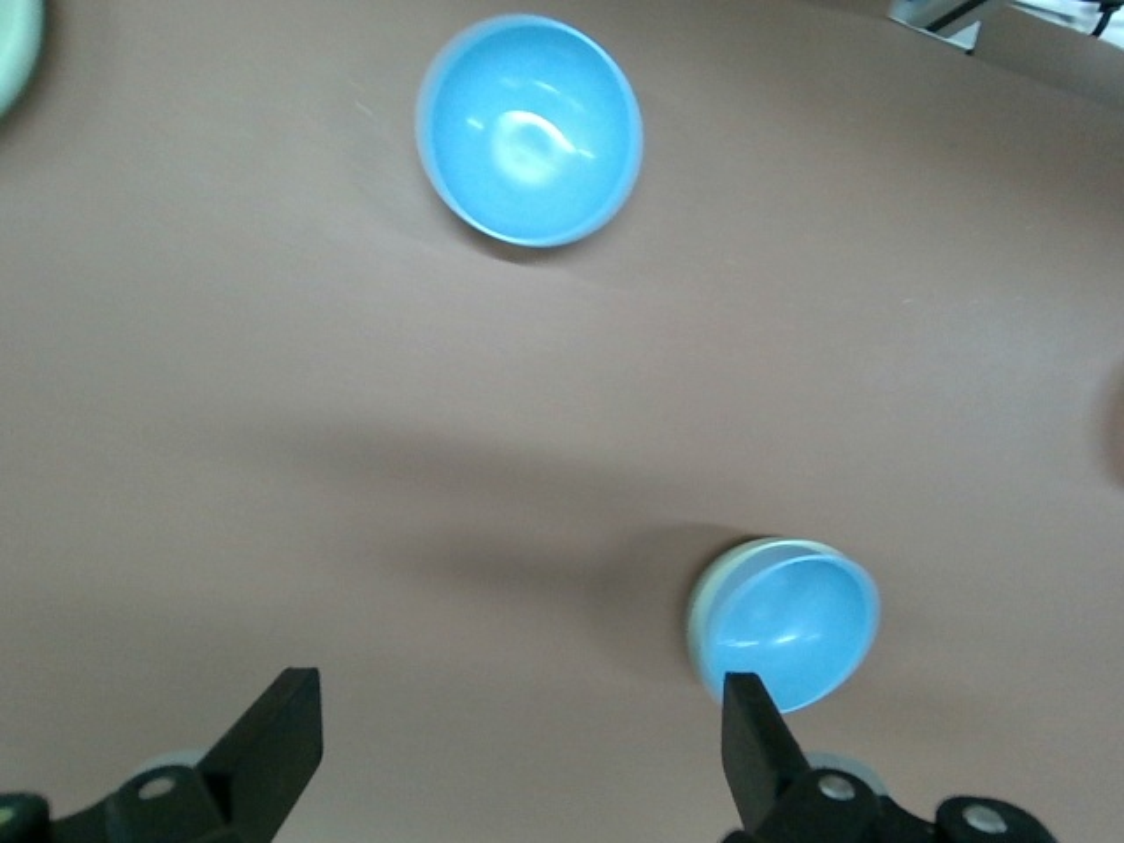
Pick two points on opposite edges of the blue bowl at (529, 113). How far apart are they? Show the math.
Physical span ~ 14.0 cm
Edges: (417, 131), (641, 131)
Span in pixels = 641 - 417 = 224 px
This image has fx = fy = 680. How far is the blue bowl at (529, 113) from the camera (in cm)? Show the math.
Depth = focal length * physical span / span in pixels = 680 * 14.0 / 224 = 42.5 cm
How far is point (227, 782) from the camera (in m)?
0.113
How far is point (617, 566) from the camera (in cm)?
52.6
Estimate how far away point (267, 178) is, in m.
0.447
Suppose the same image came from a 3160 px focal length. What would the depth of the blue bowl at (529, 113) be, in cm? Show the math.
Depth = focal length * physical span / span in pixels = 3160 * 14.0 / 224 = 197.5 cm
